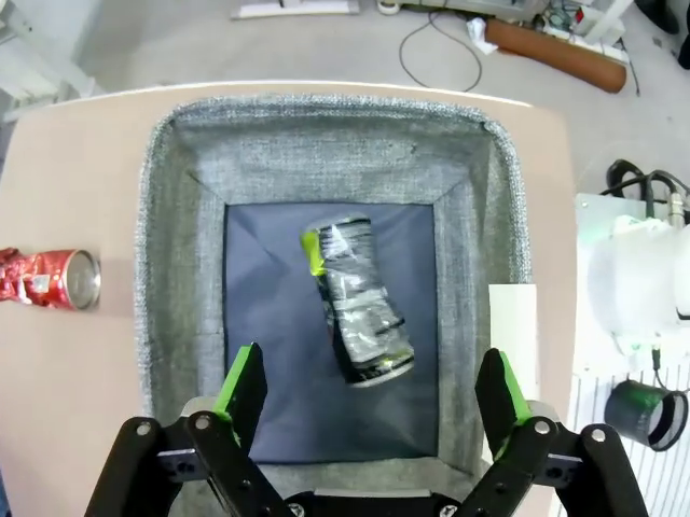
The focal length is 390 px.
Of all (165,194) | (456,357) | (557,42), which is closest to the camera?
(165,194)

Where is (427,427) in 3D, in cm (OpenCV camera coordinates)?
(6.5, 12.8, 28.5)

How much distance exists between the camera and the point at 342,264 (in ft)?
0.84

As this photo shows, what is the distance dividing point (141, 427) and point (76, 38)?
6.340 ft

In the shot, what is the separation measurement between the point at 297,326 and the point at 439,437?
0.14 metres

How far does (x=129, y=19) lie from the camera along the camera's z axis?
1271mm

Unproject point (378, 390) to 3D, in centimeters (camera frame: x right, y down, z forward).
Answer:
(2.6, 9.6, 28.7)

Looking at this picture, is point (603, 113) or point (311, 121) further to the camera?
point (603, 113)

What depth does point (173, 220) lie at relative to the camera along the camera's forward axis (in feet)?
0.77

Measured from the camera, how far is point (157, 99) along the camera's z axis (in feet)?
1.05

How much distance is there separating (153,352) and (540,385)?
294mm

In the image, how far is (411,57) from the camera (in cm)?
122.4

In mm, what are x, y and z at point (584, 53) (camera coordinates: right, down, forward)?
(902, -795, 1122)

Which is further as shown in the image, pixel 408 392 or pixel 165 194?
pixel 408 392

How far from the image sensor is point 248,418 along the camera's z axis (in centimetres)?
11.9

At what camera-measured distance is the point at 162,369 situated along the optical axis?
8.24 inches

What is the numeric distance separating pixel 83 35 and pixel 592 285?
6.666 ft

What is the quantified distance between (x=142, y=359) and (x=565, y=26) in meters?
1.67

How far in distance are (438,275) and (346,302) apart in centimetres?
8.6

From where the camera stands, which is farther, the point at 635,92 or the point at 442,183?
the point at 635,92

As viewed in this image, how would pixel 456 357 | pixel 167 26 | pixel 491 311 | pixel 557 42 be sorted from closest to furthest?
pixel 491 311 < pixel 456 357 < pixel 557 42 < pixel 167 26

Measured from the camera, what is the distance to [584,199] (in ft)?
1.45

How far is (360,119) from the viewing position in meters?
0.23
